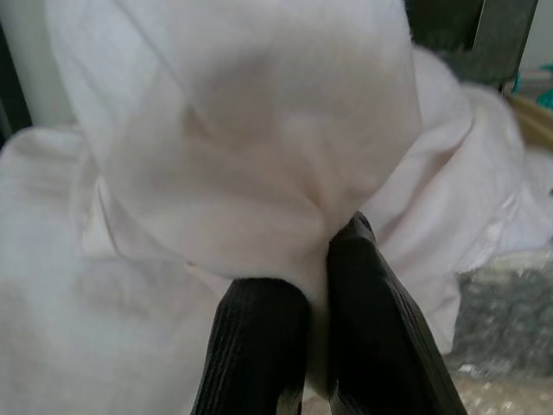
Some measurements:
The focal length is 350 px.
Q1. What distance separates the spot at x=314, y=189 from the camera? Use cm.
A1. about 6.7 cm

Q2. How far away does the spot at x=204, y=213 sit from the point where this was shot? Use cm.
A2. about 6.5 cm

Q3. How far does the camera sit from the spot at x=196, y=201? Use cm.
A3. about 6.5 cm

Q4. What is the true 3D distance from the spot at x=204, y=213 to the spot at x=296, y=210? Use cm.
A4. about 1.7 cm

Q5. What's the camera's distance to the spot at x=243, y=252? Use cm.
A5. about 6.3 cm

Q6. Are the camera and the spot at x=201, y=238 separated by more than 5 cm? (yes/no)
A6. yes

